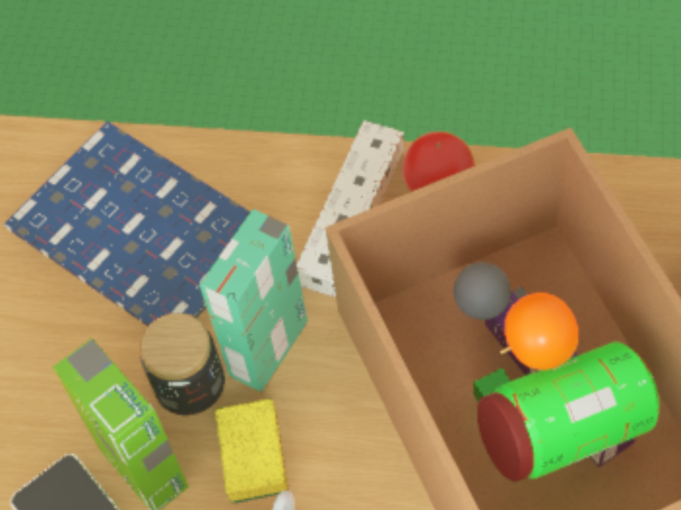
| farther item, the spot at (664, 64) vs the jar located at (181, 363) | the spot at (664, 64) |
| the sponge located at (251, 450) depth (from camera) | 4.5 feet |
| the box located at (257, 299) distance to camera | 4.3 feet |
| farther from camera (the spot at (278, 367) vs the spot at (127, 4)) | the spot at (127, 4) |
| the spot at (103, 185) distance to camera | 5.1 feet |
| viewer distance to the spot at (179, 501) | 4.5 feet |
